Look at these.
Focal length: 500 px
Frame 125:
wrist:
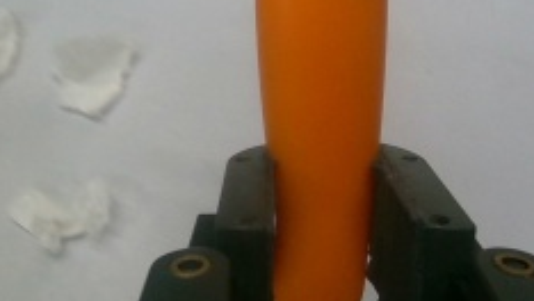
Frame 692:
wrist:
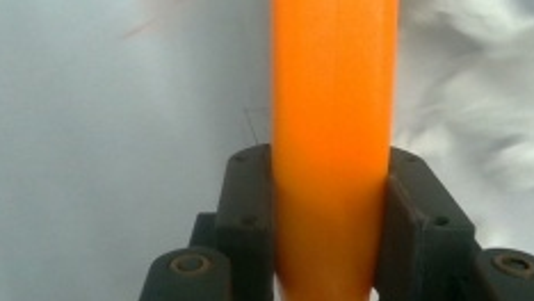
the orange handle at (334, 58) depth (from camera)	84 mm
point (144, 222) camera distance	163 mm
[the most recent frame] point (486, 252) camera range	74 mm
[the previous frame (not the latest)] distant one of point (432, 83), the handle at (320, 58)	Point (432, 83)
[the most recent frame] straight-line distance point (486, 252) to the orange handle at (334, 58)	39 mm
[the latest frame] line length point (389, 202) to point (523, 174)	98 mm
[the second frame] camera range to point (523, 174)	163 mm
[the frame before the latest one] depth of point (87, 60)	258 mm
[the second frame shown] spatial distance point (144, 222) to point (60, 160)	34 mm
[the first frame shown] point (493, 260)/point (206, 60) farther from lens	Point (206, 60)
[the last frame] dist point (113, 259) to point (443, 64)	126 mm
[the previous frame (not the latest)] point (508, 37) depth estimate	217 mm
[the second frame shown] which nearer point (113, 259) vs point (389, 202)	Point (389, 202)
